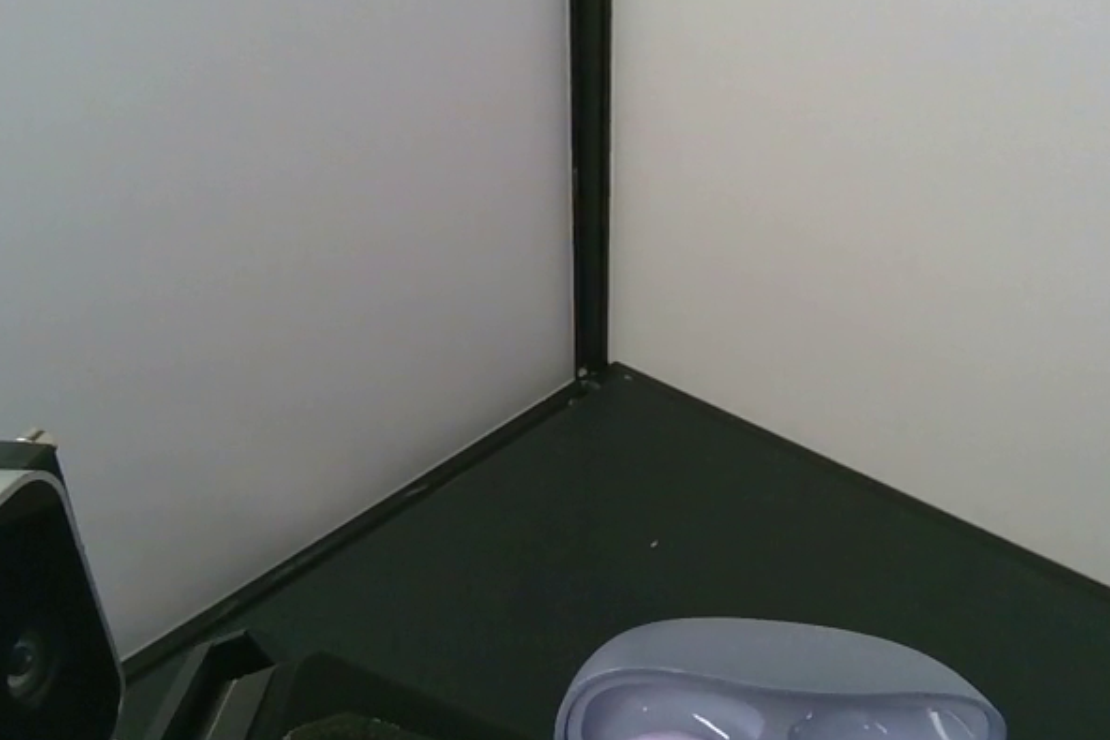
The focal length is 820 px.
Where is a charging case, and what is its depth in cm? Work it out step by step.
Pixel: (784, 718)
Edges: (561, 704), (1006, 726)
Span in pixels = sqrt((1006 - 561)^2 + (726 - 704)^2) = 446 px
Physical span: about 6.3 cm
Depth = focal length * physical span / span in pixels = 820 * 6.3 / 446 = 11.6 cm
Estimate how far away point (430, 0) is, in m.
0.64
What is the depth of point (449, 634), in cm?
60.6
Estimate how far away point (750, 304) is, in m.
0.77
